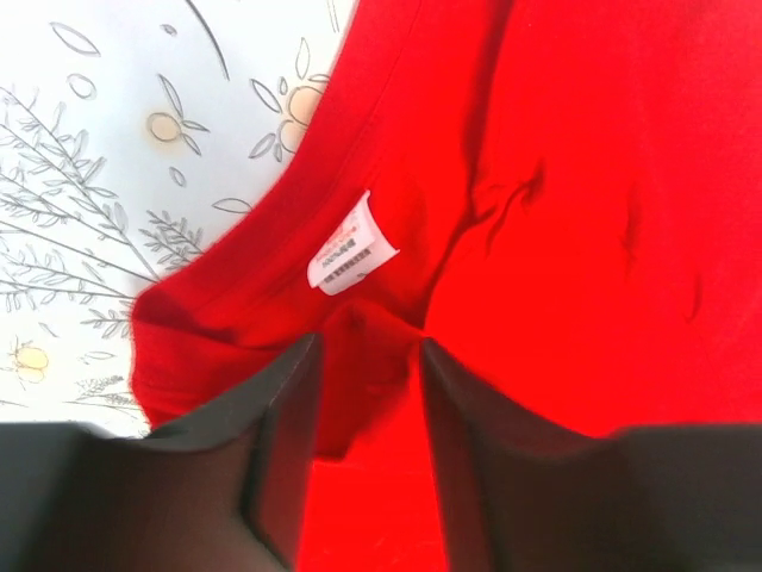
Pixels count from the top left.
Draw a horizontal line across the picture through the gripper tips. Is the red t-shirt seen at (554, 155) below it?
No.
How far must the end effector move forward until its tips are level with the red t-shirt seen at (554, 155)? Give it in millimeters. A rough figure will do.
The red t-shirt is 46 millimeters ahead.
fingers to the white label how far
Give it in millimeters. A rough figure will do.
The white label is 35 millimeters away.
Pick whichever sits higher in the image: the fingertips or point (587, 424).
The fingertips are higher in the image.
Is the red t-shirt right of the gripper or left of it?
I'd say right.
